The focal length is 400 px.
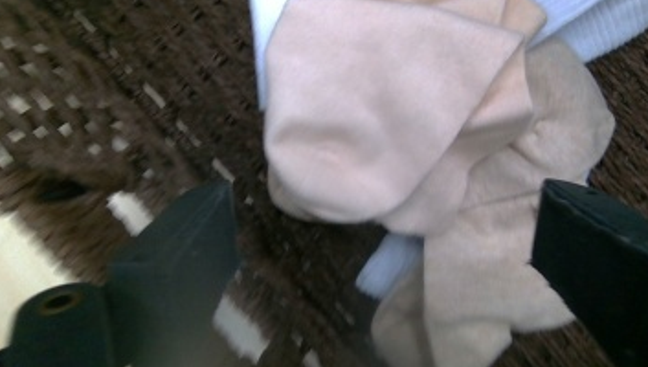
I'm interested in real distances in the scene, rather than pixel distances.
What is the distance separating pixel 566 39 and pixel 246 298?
17.8 cm

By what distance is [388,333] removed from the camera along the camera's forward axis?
0.191 meters

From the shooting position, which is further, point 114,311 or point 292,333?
point 292,333

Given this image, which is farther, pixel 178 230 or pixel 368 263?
pixel 368 263

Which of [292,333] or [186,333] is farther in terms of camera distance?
[292,333]

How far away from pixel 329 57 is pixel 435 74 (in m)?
0.043

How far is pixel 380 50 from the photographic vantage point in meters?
0.158

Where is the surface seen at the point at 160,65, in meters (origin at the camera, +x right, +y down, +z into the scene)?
(-0.084, -0.061, 0.209)

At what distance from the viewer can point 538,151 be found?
0.164 metres

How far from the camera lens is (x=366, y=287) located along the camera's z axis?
198mm

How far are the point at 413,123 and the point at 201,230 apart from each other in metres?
0.105

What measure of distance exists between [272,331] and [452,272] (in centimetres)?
8.2

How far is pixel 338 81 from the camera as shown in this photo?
15.4 centimetres

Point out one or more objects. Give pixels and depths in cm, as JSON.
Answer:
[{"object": "white cloth", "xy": [592, 2], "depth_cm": 15.9}, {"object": "peach cloth", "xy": [391, 112], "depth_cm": 15.7}]

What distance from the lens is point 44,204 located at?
4.37 inches

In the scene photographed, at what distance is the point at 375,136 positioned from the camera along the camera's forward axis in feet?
0.520

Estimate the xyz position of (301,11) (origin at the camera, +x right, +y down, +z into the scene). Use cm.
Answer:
(-0.9, -7.0, 16.1)

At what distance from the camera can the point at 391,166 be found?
16.2 centimetres
